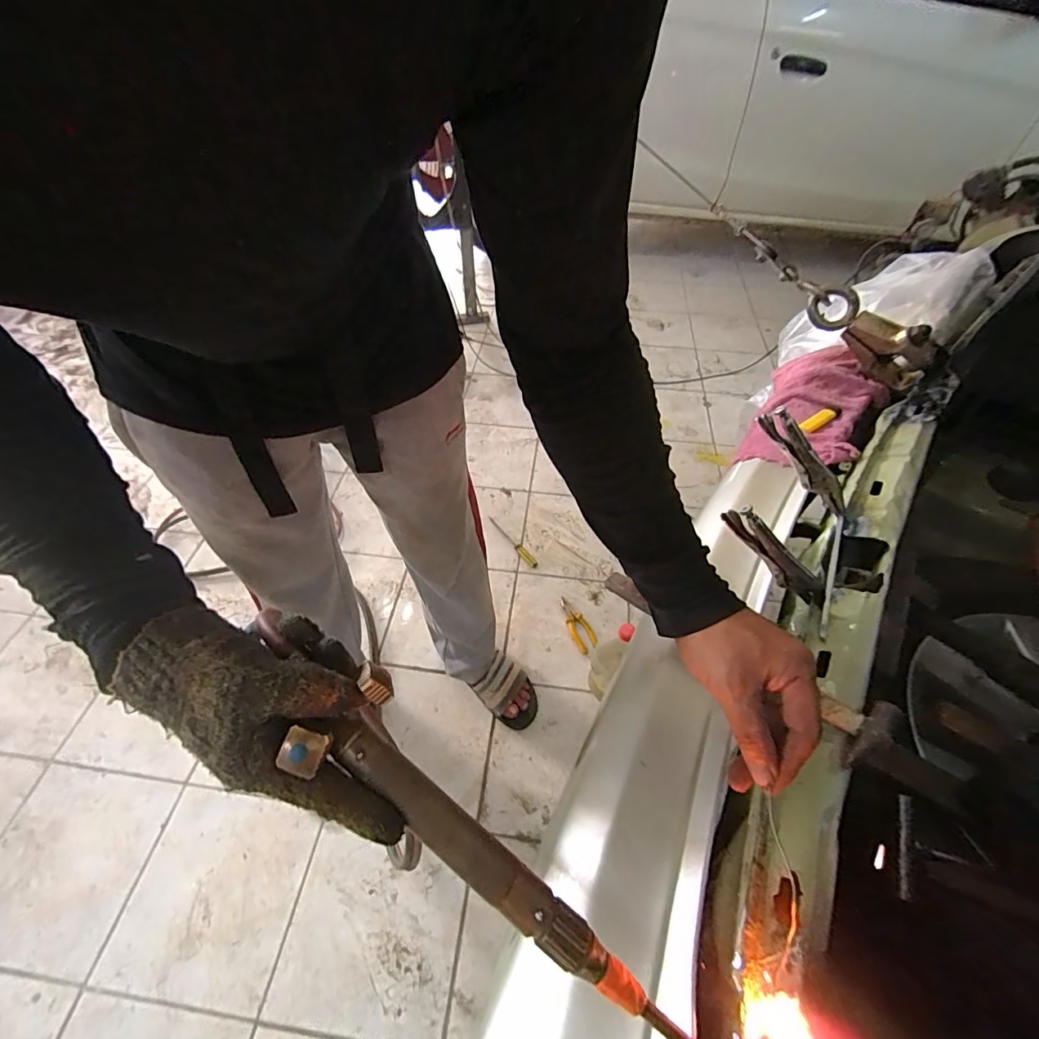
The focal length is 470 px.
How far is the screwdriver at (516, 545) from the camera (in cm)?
135.4
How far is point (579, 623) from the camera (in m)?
1.188
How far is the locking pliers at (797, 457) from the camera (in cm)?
53.4
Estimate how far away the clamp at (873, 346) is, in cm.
70.5
